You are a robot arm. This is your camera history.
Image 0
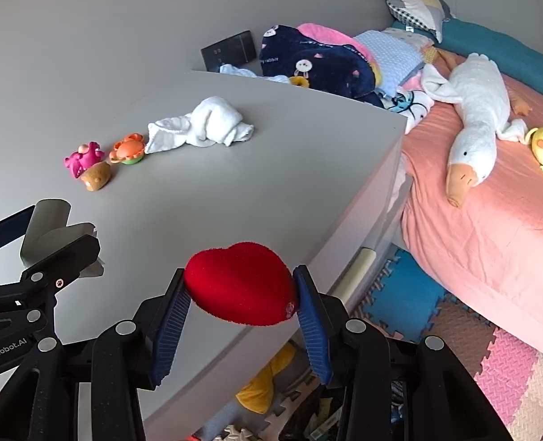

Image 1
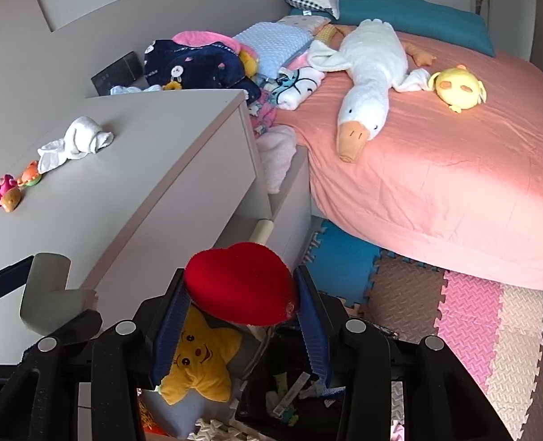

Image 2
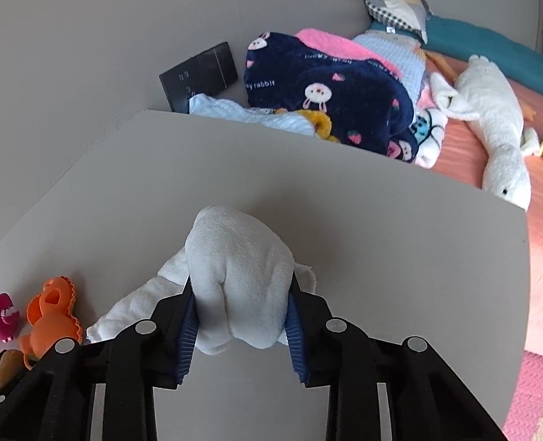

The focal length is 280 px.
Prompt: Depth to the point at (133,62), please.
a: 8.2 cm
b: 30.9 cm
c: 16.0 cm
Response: b

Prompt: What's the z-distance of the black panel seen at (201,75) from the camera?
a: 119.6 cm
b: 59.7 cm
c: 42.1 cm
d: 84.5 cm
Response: c

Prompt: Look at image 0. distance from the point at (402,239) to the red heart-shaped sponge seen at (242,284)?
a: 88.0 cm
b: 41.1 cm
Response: a

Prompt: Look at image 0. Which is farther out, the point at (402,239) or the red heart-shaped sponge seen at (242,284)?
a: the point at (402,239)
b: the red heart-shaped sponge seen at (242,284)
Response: a

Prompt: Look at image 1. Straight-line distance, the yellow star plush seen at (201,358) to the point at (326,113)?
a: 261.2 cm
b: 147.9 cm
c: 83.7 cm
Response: c

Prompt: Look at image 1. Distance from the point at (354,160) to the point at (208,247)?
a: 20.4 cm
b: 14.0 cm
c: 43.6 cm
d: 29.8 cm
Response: c

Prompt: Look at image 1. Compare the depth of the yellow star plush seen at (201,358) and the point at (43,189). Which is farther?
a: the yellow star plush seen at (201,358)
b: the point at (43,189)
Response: a

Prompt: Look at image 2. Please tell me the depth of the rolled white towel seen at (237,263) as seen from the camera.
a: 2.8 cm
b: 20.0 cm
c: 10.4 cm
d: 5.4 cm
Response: c

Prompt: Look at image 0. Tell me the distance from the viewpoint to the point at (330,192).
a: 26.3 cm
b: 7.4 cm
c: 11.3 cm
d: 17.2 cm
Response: a

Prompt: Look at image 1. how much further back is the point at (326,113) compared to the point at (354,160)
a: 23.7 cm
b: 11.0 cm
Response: b

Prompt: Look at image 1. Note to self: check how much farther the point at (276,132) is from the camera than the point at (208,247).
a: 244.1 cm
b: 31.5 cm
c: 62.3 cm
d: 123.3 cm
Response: b

